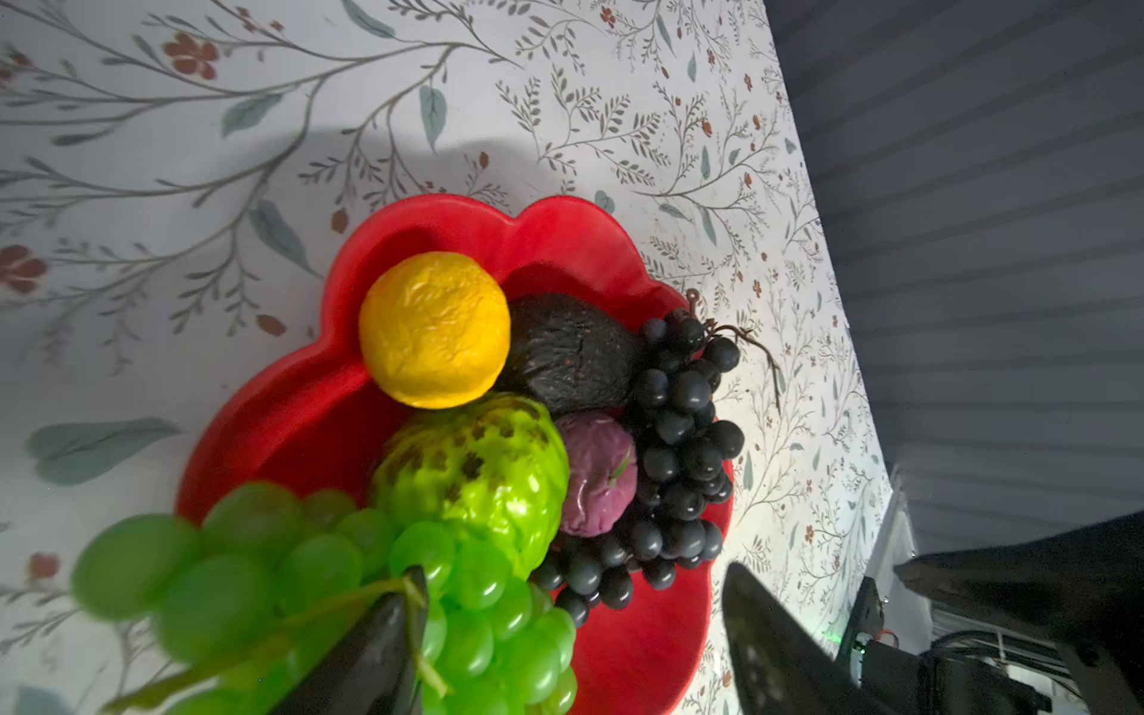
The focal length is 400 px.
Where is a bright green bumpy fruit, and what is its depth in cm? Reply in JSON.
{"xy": [474, 468], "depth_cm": 13.2}
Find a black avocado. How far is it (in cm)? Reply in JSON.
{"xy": [574, 361], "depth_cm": 18.4}
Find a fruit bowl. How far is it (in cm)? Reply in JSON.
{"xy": [307, 423], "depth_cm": 13.2}
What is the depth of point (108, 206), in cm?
13.2
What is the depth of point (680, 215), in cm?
33.2
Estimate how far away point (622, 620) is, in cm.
23.2
